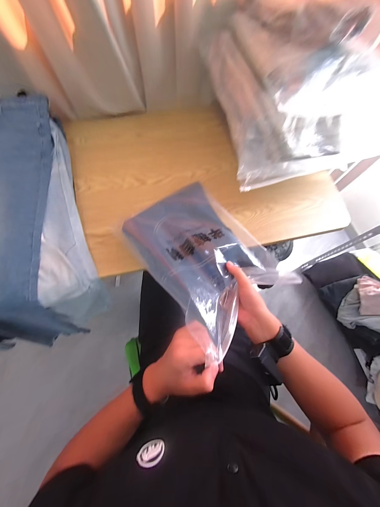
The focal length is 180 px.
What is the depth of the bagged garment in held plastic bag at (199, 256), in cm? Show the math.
Edges: (124, 222), (235, 331)
True size ≈ 32.7 cm
Size in pixels = √((235 − 124)² + (331 − 222)²) = 156 px
Depth = focal length × true size ÷ size in pixels = 180 × 32.7 ÷ 156 = 37.7 cm
